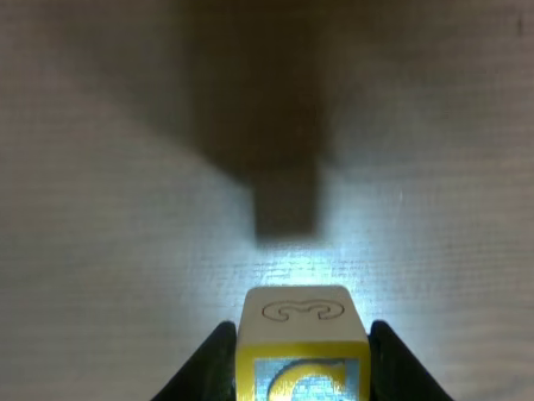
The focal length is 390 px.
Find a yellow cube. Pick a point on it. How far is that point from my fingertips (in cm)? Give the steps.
Where the fingertips would meet: pixel (291, 345), depth ≈ 9.5 cm
Yellow cube: pixel (301, 368), depth ≈ 8.0 cm
Ahead = object depth − fingertip depth = 8.0 − 9.5 = -1.5 cm
Right of the fingertips ≈ 0.2 cm
Down from the fingertips ≈ -0.1 cm
Total distance = √(ahead² + right² + down²) = √((-1.5)² + 0.2² + (-0.1)²) = 1.5 cm
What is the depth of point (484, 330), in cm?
15.9
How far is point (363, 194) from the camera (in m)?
0.136
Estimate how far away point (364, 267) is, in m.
0.146
